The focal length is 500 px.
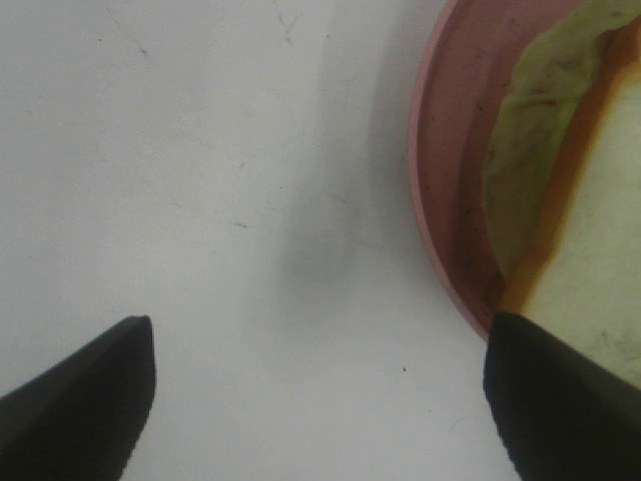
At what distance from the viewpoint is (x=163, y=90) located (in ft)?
0.698

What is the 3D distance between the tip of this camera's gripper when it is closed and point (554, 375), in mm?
51

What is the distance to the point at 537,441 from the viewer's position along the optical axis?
9.8cm

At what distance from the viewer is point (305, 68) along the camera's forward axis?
213mm

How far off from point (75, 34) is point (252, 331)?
0.479 ft

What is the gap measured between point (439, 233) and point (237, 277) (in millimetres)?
89

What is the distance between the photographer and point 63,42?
210 mm

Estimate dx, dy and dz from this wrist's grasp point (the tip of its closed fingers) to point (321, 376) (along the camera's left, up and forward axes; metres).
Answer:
(0.000, -0.039, 0.104)

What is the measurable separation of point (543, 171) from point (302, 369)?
0.424ft

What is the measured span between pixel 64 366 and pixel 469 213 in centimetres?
16.7

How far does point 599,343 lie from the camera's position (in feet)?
0.569

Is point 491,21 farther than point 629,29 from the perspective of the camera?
Yes

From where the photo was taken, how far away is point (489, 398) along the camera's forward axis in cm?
12.0

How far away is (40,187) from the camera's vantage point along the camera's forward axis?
0.215 m

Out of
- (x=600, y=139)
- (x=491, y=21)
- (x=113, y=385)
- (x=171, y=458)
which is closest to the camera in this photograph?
(x=113, y=385)

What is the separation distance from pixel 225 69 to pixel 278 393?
0.143 meters

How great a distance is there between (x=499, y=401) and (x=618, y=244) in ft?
0.291

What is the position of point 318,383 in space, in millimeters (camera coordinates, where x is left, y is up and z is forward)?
(1, -73, 225)

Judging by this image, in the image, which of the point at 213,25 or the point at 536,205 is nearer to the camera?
the point at 536,205

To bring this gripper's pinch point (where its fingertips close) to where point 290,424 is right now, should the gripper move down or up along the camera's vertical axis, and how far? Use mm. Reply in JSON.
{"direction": "down", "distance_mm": 60}

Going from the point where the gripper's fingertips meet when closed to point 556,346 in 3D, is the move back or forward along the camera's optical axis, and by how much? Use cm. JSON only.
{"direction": "back", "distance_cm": 2.1}

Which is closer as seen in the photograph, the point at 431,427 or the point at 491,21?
the point at 491,21

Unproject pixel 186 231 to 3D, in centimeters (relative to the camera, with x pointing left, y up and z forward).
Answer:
(5.8, -0.5, 21.8)

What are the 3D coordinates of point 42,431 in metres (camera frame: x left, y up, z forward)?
(0.040, -0.031, 0.073)

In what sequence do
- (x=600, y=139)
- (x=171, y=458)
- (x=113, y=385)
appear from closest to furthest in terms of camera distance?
1. (x=113, y=385)
2. (x=600, y=139)
3. (x=171, y=458)

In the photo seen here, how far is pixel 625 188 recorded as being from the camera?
167 mm

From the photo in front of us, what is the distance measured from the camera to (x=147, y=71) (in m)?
0.212
